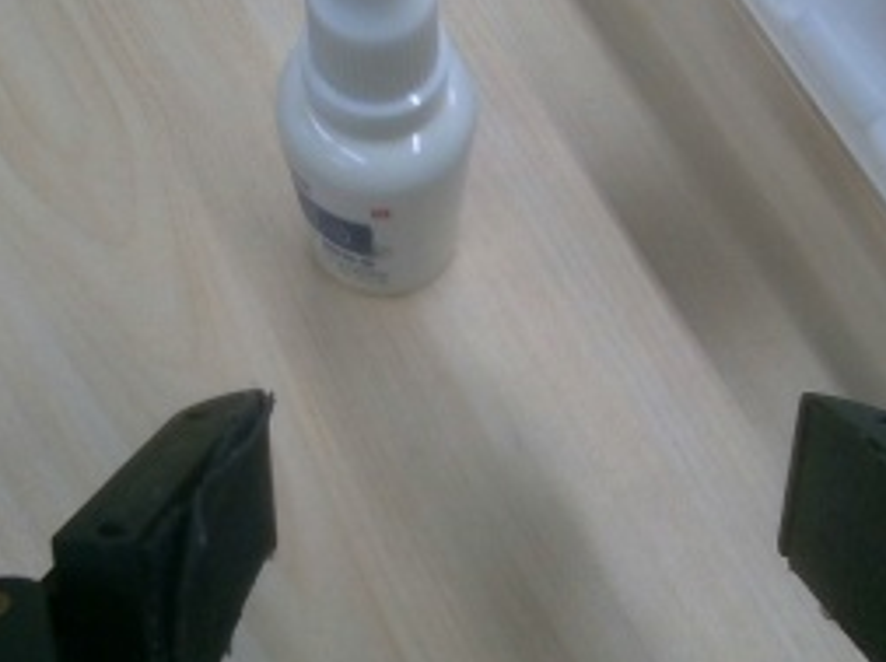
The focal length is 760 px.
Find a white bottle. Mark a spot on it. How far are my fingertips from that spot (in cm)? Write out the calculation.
Where the fingertips would meet: pixel (517, 429), depth ≈ 11.2 cm
White bottle: pixel (372, 85), depth ≈ 9.6 cm
Forward = object depth − fingertip depth = 9.6 − 11.2 = -1.6 cm
Right of the fingertips ≈ -1.9 cm
Down from the fingertips ≈ -4.4 cm
Distance = √(forward² + right² + down²) = √((-1.6)² + (-1.9)² + (-4.4)²) = 5.1 cm
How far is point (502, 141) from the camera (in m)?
0.168
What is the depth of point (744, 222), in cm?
16.9
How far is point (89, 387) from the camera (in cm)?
15.1
